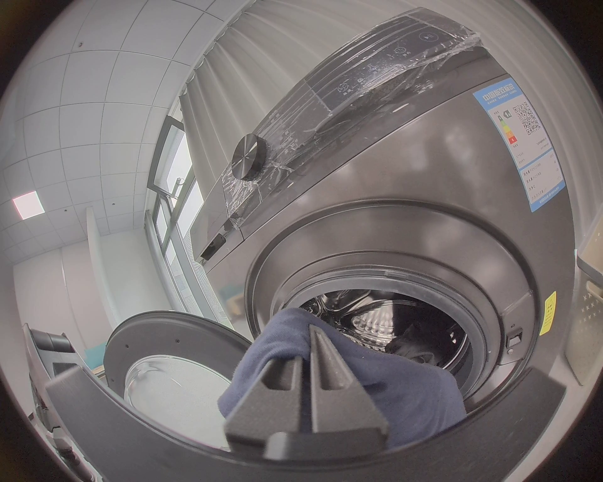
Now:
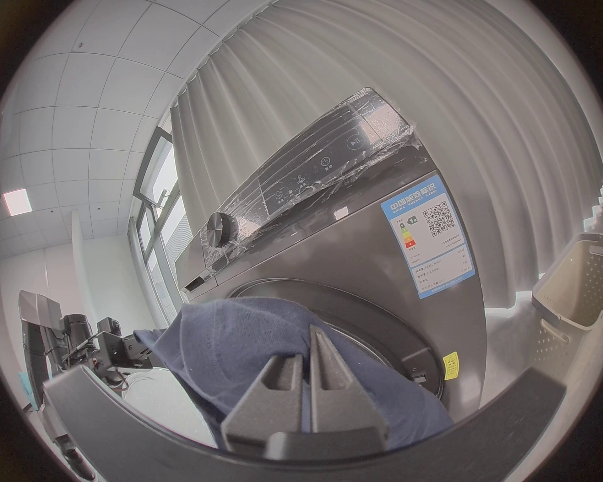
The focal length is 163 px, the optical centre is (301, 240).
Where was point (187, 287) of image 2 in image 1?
[204, 255]
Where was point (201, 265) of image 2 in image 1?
[222, 218]
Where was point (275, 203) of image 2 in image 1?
[339, 96]
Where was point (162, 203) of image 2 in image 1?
[177, 192]
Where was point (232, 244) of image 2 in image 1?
[270, 168]
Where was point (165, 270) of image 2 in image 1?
[183, 261]
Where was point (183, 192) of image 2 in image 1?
[198, 174]
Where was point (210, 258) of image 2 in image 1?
[236, 202]
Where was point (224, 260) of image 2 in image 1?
[255, 198]
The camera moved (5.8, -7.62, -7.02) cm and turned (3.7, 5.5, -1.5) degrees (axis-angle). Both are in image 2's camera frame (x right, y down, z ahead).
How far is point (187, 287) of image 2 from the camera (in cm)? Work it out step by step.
In image 1: (204, 255)
Lens distortion: too large to triangulate
Depth by eye ≈ 36.2 cm
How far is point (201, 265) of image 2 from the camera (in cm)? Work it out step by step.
In image 1: (222, 218)
Lens distortion: too large to triangulate
Depth by eye ≈ 30.6 cm
